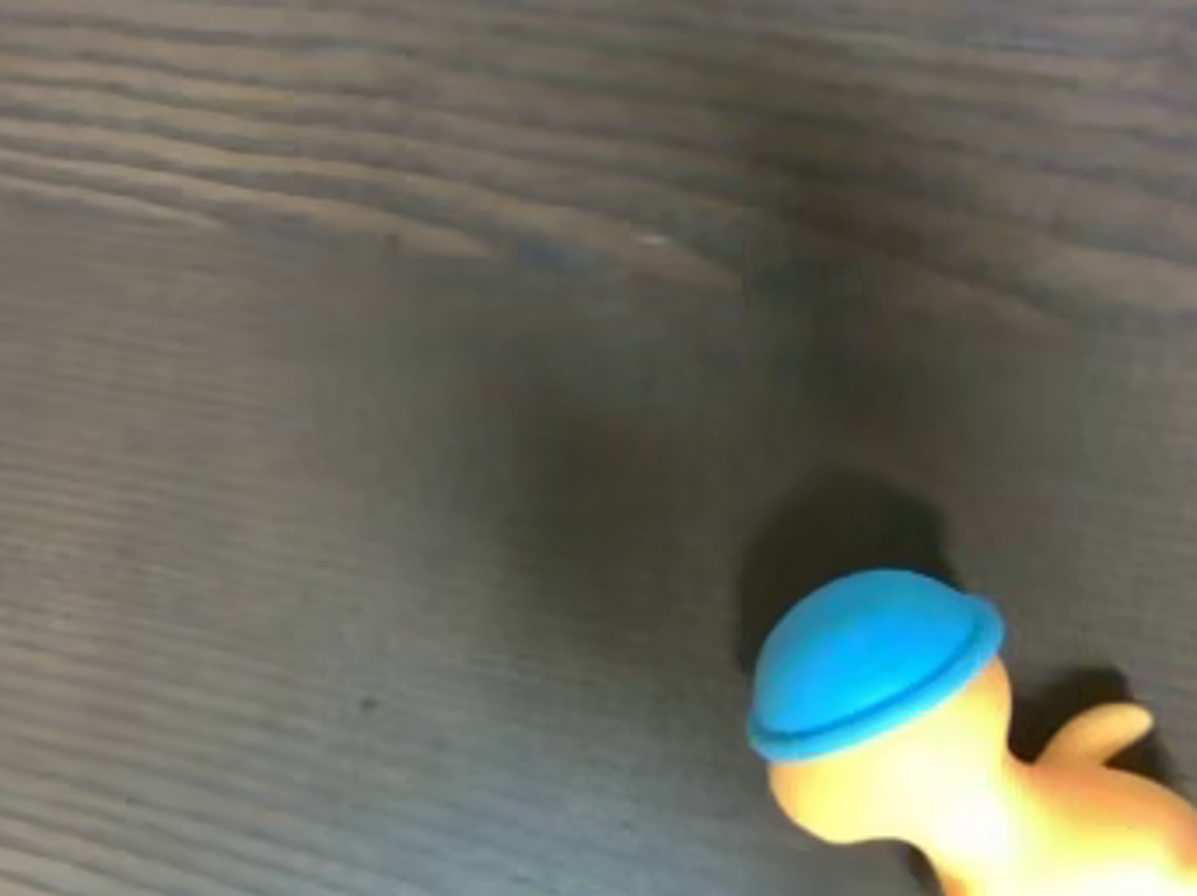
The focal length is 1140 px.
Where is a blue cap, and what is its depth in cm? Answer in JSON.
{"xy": [887, 642], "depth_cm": 21.3}
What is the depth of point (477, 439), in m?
0.28
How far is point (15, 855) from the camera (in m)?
0.28
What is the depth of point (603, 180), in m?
0.29
